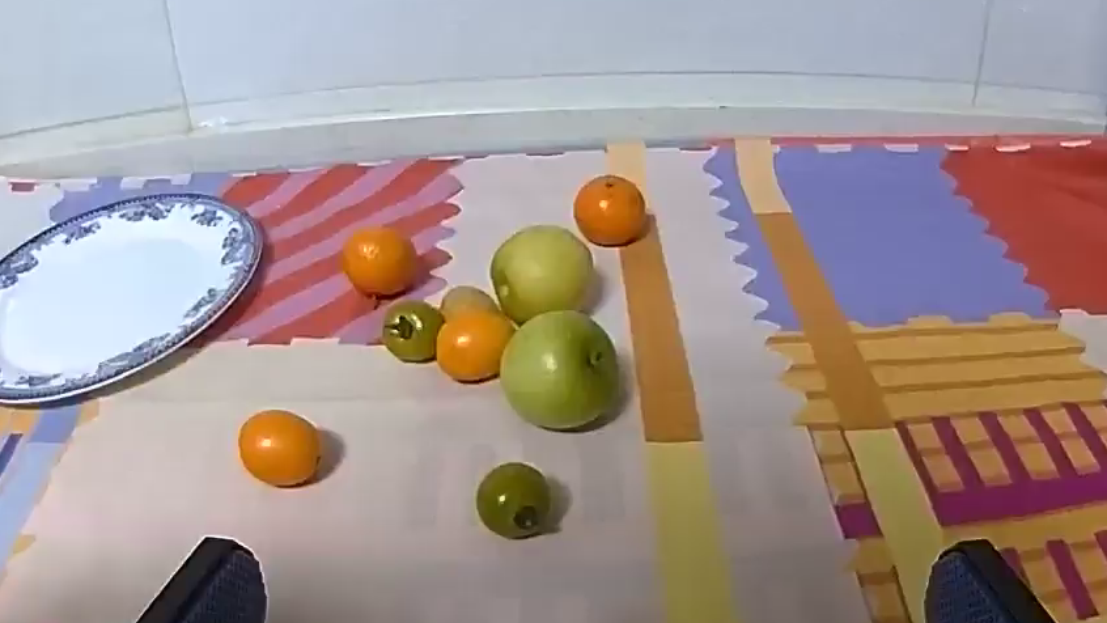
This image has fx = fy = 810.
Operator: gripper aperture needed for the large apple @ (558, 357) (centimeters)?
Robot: 4.8 cm
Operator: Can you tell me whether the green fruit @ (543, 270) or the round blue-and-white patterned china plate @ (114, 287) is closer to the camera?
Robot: The green fruit
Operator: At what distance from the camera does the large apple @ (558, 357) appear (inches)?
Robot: 12.6 in
